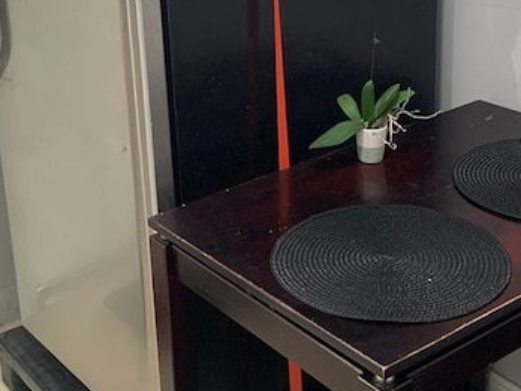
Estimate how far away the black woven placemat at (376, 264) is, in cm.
142.9
